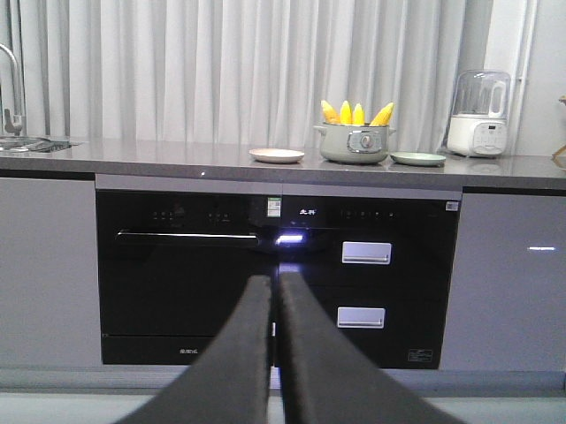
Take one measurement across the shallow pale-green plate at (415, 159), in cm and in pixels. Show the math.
Actual size ≈ 17.6 cm
Edges: (392, 159), (445, 159)
Size in the image = 445 - 392 = 53 px
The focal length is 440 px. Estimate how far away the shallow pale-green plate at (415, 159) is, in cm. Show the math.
Depth = focal length × actual size / size in the image = 440 × 17.6 / 53 = 146.1 cm
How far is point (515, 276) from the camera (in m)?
1.486
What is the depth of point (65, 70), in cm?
188.4
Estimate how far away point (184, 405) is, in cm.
6.2
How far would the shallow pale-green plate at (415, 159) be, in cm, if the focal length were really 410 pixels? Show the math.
Depth = focal length × actual size / size in the image = 410 × 17.6 / 53 = 136.2 cm
